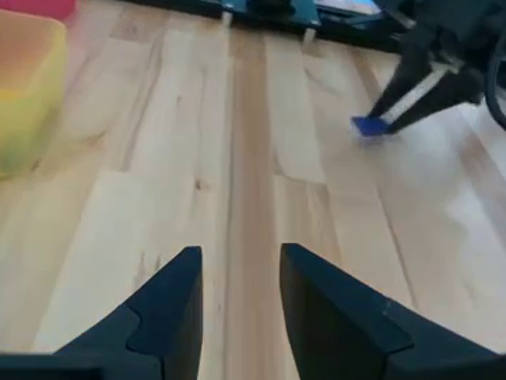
how far till the fingertips are even with the blue eraser at 371,126
Round it. Answer in a sentence.
Answer:
Measured along the approach axis, the fingertips are short of the blue eraser at 371,126 by 31 centimetres.
right of the claw: the blue eraser at 371,126? Yes or no?
Answer:
yes
